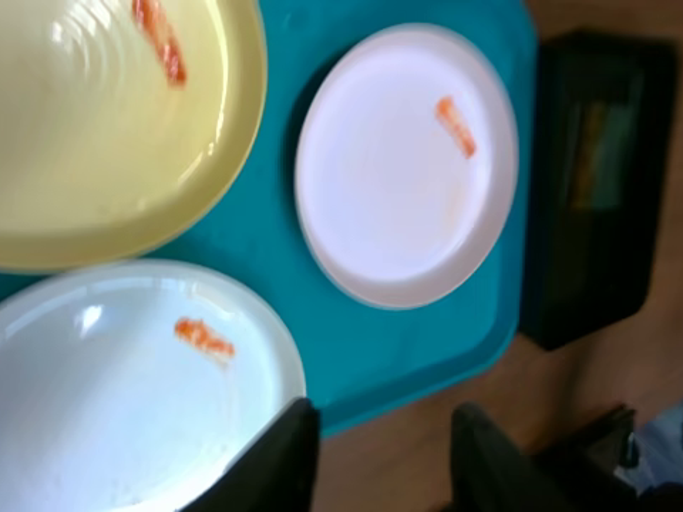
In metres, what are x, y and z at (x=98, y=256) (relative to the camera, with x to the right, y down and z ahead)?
(-0.113, 0.000, 0.228)

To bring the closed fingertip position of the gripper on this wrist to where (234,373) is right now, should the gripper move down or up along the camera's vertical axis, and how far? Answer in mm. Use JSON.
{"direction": "down", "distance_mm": 37}

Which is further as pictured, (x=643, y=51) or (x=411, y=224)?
(x=643, y=51)

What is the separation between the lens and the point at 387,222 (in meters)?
0.32

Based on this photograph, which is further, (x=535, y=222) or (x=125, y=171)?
(x=535, y=222)

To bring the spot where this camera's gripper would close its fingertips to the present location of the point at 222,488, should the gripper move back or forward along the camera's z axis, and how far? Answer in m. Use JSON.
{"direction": "back", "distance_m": 0.033}

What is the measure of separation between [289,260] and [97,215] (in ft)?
0.35

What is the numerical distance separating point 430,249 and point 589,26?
0.24 metres

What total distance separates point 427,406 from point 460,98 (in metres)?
0.25

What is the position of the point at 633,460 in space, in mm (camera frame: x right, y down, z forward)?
(398, 279, 588)

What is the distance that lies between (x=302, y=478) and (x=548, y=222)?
1.191 feet

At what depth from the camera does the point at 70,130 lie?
0.22 meters

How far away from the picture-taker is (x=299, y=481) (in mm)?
80

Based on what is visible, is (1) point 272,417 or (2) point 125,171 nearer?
(2) point 125,171

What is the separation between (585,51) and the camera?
0.38 metres

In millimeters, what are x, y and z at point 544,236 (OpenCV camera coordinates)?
(178, -17, 390)

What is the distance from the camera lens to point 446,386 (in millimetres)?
384

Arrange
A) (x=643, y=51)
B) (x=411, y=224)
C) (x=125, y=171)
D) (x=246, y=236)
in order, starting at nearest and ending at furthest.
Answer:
(x=125, y=171), (x=246, y=236), (x=411, y=224), (x=643, y=51)

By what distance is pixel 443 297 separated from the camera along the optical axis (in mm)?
366

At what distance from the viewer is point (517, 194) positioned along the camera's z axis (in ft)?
1.24

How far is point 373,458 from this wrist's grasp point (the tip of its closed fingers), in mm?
306

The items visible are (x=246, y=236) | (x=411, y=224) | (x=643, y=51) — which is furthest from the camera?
(x=643, y=51)

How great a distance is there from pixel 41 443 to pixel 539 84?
405 mm

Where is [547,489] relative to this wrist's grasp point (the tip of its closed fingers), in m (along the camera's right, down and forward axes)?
(0.019, -0.003, -0.037)

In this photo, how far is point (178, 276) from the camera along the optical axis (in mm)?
252

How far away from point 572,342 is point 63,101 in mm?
450

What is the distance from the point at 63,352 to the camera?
24.2 cm
